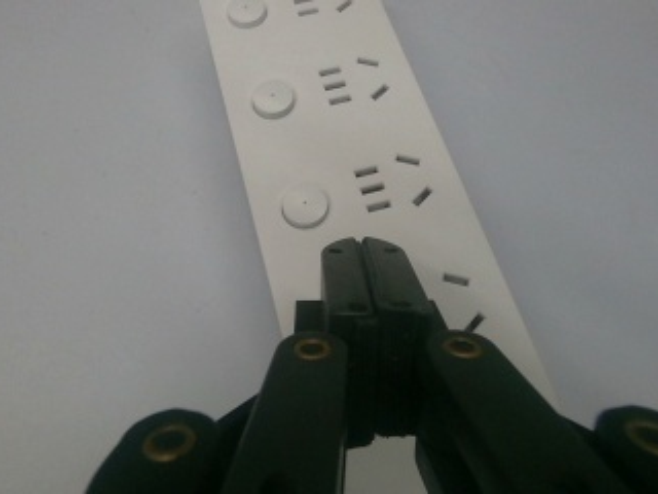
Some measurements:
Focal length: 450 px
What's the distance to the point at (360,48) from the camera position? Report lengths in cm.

Roughly 16.2 centimeters.

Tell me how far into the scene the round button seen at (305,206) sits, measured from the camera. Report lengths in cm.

Roughly 13.8 centimeters.

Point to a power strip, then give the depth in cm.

(327,132), 14.9 centimeters

